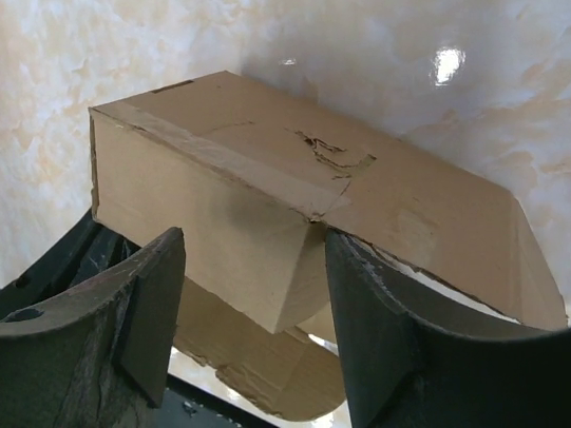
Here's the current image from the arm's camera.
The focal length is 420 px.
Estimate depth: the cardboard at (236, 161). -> Somewhere near 0.161 meters.
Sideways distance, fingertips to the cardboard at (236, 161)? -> 0.007 meters to the left or so.
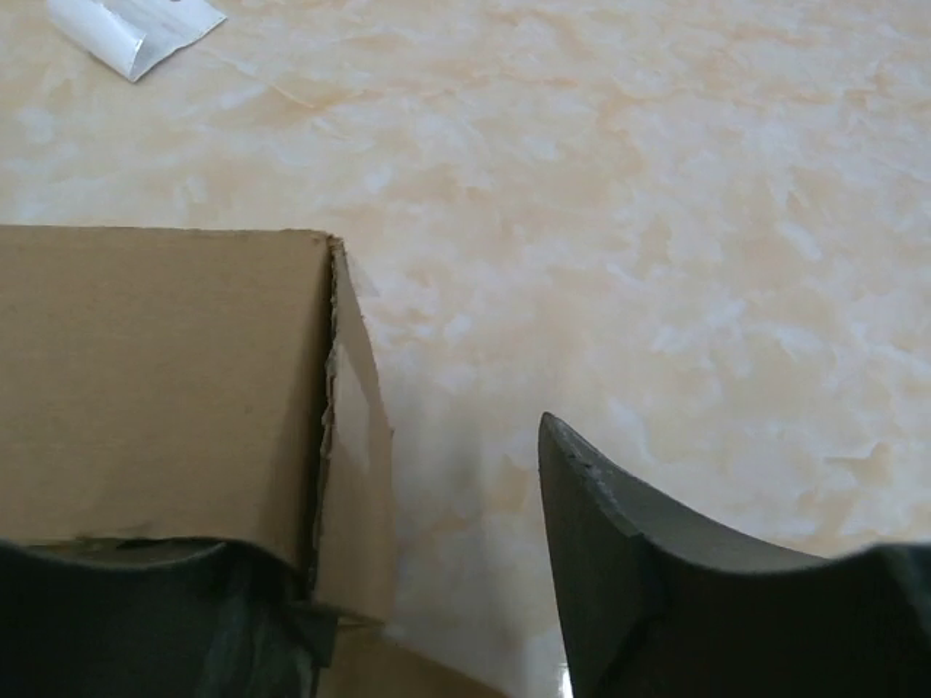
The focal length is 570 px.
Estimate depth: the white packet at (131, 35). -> Somewhere near 0.258 meters.
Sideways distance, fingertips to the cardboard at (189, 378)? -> 0.039 meters to the left or so.
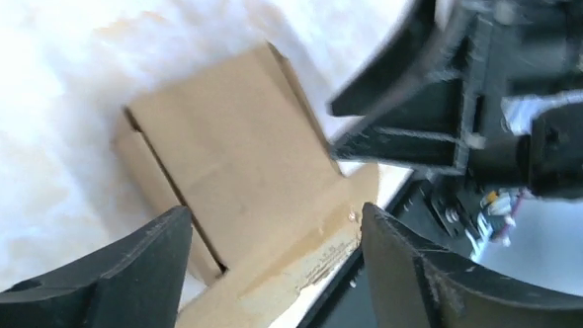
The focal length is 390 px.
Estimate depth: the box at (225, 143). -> Somewhere near 0.219 meters.
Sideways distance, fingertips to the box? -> 0.028 meters to the left or so.
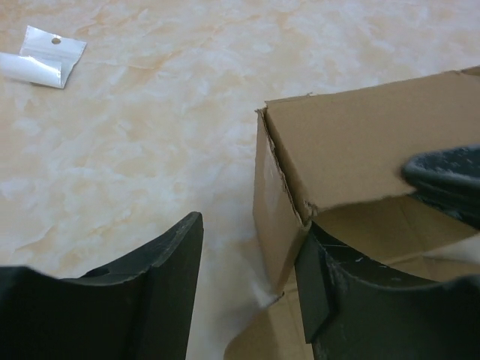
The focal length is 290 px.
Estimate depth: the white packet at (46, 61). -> Somewhere near 0.255 meters.
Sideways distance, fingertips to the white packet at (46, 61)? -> 0.177 meters to the left or so.
